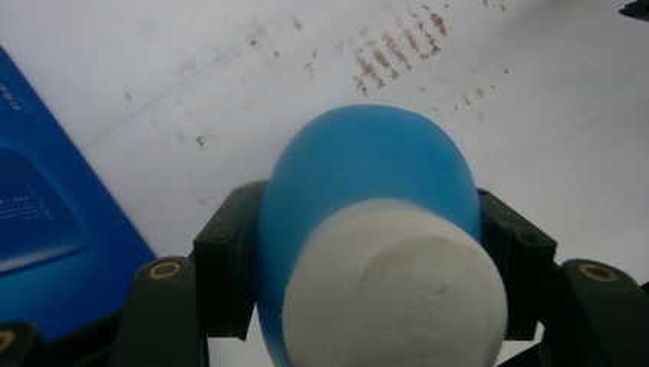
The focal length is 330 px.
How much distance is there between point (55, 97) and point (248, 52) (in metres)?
0.138

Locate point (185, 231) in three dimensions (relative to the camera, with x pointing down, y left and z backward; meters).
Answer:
(0.034, 0.100, -0.238)

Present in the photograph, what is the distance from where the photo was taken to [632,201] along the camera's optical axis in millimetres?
235

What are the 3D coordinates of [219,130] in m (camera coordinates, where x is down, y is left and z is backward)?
(-0.037, 0.073, -0.230)

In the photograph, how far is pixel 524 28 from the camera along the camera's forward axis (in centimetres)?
22.2

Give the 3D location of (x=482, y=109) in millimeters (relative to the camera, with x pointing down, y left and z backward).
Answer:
(-52, -109, -228)

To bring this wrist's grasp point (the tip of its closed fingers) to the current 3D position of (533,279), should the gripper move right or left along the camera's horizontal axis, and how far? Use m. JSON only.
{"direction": "right", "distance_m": 0.037}

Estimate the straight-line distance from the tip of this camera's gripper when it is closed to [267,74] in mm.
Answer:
147

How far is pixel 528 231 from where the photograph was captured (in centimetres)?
7.7

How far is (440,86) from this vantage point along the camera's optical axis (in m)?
0.227

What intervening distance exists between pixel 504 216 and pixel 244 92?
18.7cm

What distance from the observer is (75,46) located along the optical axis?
0.735 feet

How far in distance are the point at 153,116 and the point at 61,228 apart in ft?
0.295

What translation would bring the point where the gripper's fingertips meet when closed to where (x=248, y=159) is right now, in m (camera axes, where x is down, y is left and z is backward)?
(-0.024, 0.063, -0.119)

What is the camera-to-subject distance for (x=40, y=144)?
202 mm

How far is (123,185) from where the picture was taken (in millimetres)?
234

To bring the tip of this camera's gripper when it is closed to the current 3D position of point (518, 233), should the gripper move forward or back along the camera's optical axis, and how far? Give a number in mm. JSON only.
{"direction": "back", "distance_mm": 36}

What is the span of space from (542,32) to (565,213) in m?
0.127

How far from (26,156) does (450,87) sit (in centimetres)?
26.3

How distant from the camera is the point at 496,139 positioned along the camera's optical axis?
9.09 inches

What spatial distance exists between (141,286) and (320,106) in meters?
0.182

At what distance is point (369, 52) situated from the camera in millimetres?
224
